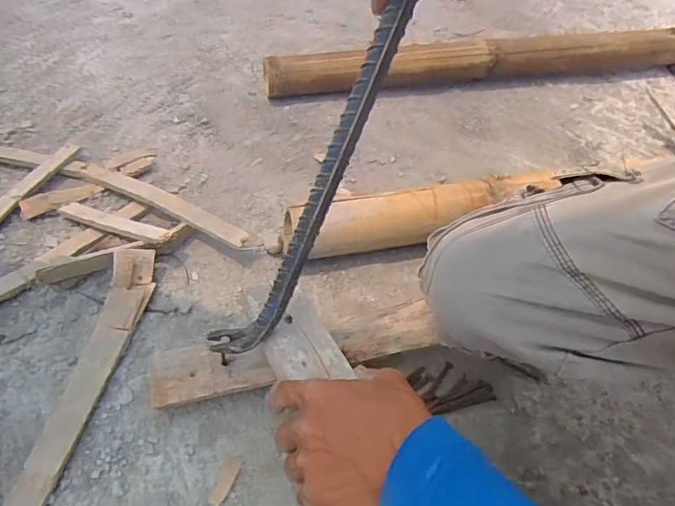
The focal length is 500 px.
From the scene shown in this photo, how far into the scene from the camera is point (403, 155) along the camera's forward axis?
729 millimetres

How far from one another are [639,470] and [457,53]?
621 mm

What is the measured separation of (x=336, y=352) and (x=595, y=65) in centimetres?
77.4

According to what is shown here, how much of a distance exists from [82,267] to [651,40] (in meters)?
1.000

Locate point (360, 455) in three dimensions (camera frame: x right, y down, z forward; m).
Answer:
(0.015, 0.130, 0.334)

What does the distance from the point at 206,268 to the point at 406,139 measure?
1.173 ft

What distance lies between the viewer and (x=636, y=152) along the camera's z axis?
79.3 cm

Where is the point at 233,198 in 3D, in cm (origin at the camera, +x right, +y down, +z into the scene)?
(-14.0, -7.5, 66.4)

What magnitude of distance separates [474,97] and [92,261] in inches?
25.39

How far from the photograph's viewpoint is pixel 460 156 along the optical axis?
2.412ft

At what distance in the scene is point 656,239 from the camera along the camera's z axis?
0.336m

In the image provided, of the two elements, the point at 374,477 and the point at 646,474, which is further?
the point at 646,474

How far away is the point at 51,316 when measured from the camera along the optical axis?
53.8cm

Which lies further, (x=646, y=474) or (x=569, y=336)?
(x=646, y=474)

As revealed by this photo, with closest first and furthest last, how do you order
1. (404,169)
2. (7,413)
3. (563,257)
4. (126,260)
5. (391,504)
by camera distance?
(391,504), (563,257), (7,413), (126,260), (404,169)

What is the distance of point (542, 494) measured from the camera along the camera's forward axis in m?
0.467

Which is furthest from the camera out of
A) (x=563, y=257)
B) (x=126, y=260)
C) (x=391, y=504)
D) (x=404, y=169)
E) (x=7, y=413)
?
(x=404, y=169)

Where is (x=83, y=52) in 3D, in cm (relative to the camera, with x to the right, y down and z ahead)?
(-46.4, -36.7, 87.5)

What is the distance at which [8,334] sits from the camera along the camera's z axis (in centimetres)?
52.0

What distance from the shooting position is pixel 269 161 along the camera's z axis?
2.336 feet

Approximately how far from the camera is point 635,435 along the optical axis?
0.511 meters

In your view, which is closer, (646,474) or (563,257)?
(563,257)

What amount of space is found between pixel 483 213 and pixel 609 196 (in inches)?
3.55
